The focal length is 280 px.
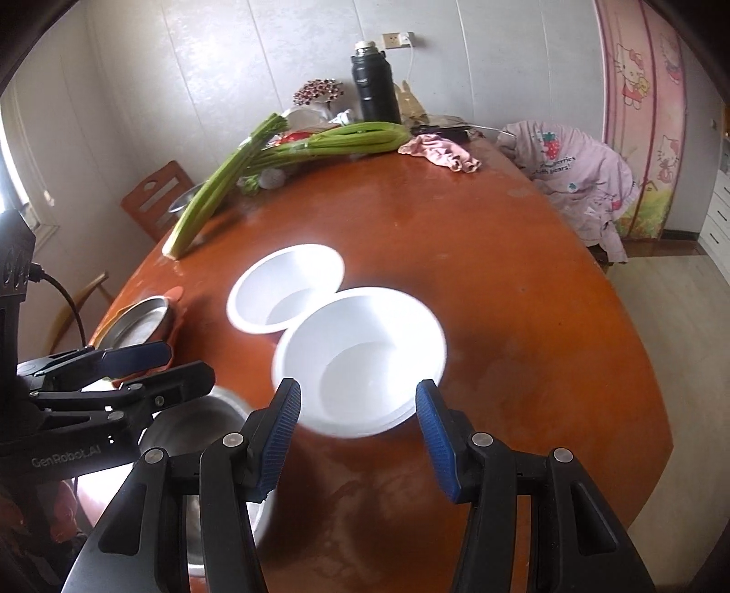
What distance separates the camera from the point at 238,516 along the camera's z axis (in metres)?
0.05

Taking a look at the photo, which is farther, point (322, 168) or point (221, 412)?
point (322, 168)

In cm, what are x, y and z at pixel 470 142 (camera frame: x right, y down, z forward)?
(27.2, -42.1, 56.5)

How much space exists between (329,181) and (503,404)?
19.86 inches

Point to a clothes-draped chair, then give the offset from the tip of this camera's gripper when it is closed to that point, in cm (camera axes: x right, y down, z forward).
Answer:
(580,174), offset (86.7, -58.2, 62.3)

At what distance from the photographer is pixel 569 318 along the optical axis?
209 millimetres

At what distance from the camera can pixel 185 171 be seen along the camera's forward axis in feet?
3.63

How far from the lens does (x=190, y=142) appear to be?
3.256 feet

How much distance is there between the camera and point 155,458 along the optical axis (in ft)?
0.20

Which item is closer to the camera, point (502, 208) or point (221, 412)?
point (221, 412)

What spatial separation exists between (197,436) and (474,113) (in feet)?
4.37

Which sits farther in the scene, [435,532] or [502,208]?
[502,208]

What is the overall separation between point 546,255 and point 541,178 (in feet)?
3.15

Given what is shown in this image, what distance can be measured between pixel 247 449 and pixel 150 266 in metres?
0.62

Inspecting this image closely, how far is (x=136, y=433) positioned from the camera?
0.07 meters

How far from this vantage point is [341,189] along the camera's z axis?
0.48 meters

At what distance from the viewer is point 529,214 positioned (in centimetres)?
32.5

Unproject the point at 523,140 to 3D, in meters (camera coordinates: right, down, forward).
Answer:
(0.620, -0.654, 0.788)
